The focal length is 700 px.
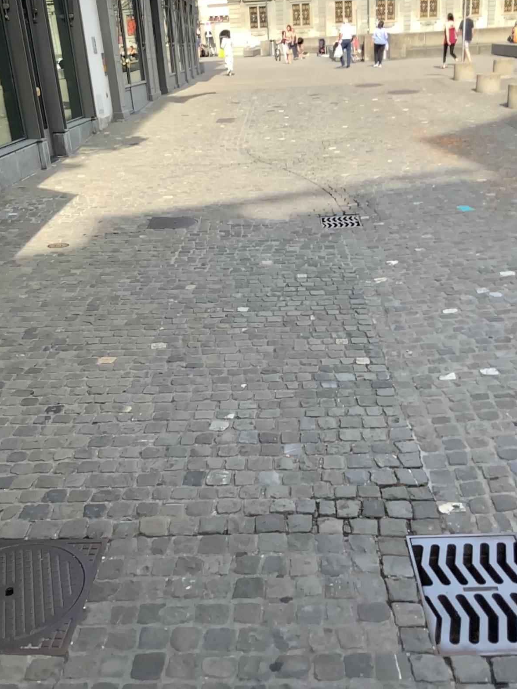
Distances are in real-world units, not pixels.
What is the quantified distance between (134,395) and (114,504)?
0.87m

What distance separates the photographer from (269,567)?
228cm

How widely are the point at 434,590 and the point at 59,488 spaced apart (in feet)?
4.80

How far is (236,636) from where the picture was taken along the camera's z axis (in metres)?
2.00

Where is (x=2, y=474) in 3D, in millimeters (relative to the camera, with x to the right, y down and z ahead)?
(-1031, 528, 2844)

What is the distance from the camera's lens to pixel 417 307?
4351mm

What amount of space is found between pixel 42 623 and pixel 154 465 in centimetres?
87

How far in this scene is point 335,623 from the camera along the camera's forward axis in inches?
79.9

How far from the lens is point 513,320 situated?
13.1 ft

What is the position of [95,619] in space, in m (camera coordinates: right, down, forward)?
(-0.49, 0.82, 2.09)

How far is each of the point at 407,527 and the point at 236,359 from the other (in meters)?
1.57

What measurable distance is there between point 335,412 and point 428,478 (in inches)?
24.3

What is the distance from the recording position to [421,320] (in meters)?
4.15

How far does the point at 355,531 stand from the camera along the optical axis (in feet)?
7.97

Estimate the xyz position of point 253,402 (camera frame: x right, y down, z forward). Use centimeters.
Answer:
(-2, 28, 330)

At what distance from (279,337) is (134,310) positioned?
3.42 feet

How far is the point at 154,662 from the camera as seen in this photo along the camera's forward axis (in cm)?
193

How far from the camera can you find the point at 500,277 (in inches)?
185
